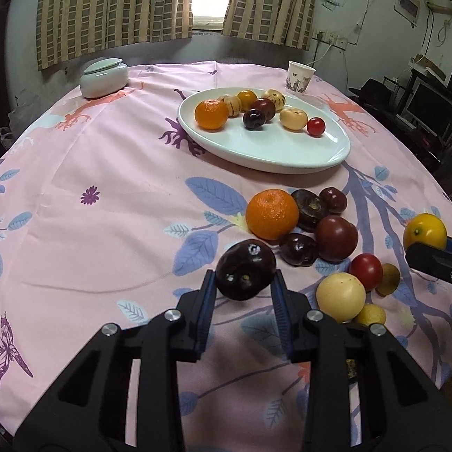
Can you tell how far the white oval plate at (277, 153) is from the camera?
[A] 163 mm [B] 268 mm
B
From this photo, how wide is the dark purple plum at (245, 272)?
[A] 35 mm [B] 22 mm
A
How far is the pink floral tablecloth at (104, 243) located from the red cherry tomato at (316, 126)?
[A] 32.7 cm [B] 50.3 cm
A
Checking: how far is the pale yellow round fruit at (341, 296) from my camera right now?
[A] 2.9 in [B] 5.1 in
B
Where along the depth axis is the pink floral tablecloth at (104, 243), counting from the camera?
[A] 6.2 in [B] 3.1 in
A
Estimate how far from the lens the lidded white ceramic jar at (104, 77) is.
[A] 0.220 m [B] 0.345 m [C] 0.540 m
B
